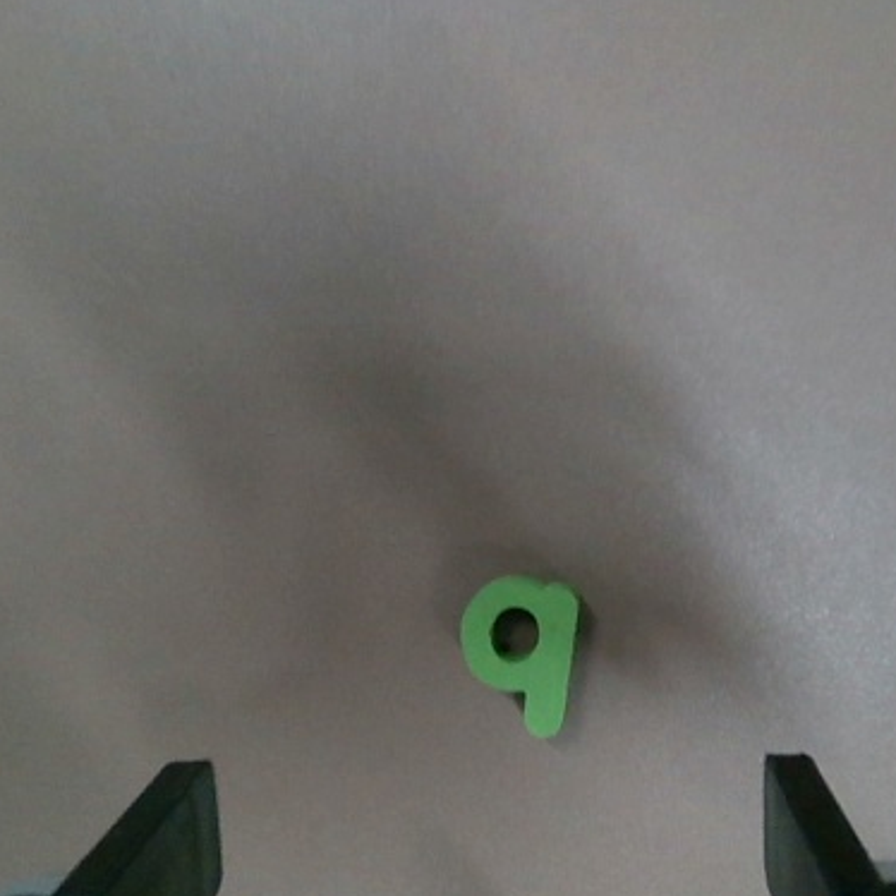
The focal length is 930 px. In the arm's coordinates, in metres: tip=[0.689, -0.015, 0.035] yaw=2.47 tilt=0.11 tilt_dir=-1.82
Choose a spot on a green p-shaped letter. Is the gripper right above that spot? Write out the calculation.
Green p-shaped letter: pixel (535, 672)
Going straight down, the gripper lands at: (511, 704)
Gap right in the image ≈ 0.005 m
Gap up in the image ≈ 0.009 m
Image right, in the arm's axes = (cos(yaw), sin(yaw)) = (cos(2.47), sin(2.47)) = (-0.783, 0.622)
Image up, in the arm's axes = (-sin(yaw), cos(yaw)) = (-0.622, -0.783)
Move = gap right * image right + gap up * image up = 0.005 * (-0.783, 0.622) + 0.009 * (-0.622, -0.783) = (-0.010, -0.004) m
Goal = tip + move = (0.689, -0.015) + (-0.010, -0.004) = (0.679, -0.019) m
Distance to move = sqrt((-0.010)^2 + (-0.004)^2) = 0.011 m
Lined up (within 0.02 m)? 0.011 < 0.02, so yes
